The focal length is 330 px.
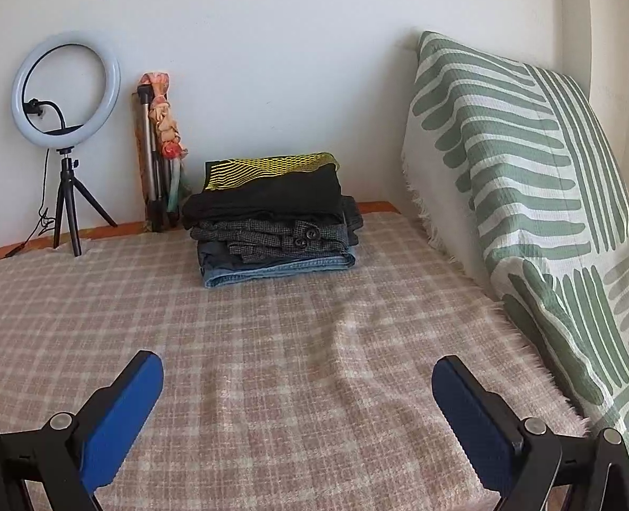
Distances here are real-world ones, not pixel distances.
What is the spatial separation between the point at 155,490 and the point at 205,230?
0.344 m

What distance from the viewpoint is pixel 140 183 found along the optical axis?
0.633m

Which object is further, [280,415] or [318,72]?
[318,72]

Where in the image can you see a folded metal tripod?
[153, 161]

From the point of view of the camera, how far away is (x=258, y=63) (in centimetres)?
56.4

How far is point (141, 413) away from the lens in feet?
0.260

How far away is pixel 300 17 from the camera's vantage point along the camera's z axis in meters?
0.528

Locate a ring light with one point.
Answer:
(65, 89)

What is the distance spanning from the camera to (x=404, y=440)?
263mm

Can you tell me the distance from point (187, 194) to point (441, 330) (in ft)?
1.772

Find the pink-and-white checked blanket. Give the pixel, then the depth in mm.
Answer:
(238, 342), 372 mm

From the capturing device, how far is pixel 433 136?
575 mm

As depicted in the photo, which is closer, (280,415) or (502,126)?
(280,415)

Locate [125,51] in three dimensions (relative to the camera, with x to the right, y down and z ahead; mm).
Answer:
(-370, -413, 481)

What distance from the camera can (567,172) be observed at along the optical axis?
52.7 cm

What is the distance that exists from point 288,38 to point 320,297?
0.502 meters

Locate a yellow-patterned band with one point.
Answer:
[272,167]

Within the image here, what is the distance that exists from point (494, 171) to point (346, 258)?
28.8 centimetres

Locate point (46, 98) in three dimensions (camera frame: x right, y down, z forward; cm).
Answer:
(-56.3, -34.1, 46.1)

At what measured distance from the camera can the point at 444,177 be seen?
56.8 centimetres

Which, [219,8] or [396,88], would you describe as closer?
[219,8]
